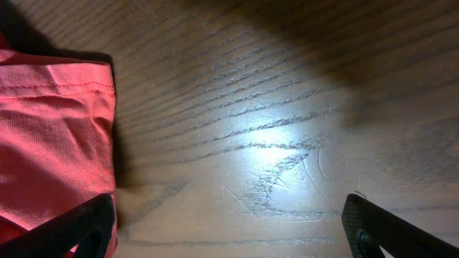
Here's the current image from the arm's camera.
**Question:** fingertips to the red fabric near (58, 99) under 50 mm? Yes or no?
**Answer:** no

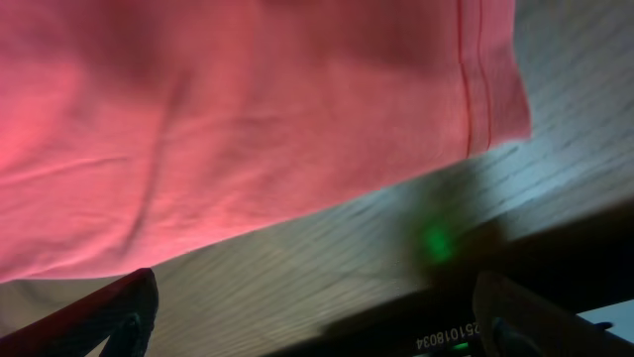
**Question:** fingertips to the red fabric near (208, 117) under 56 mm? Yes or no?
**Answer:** no

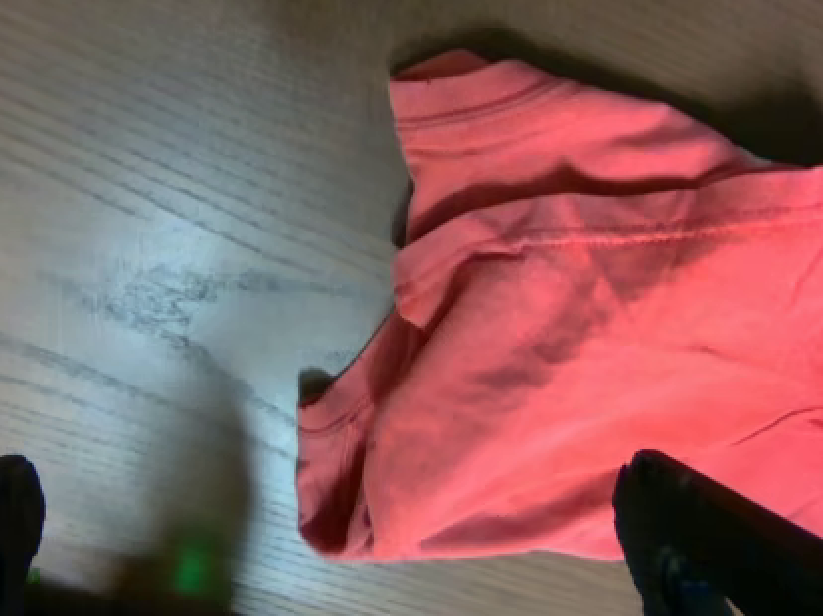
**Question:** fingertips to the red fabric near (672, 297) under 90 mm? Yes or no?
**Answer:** no

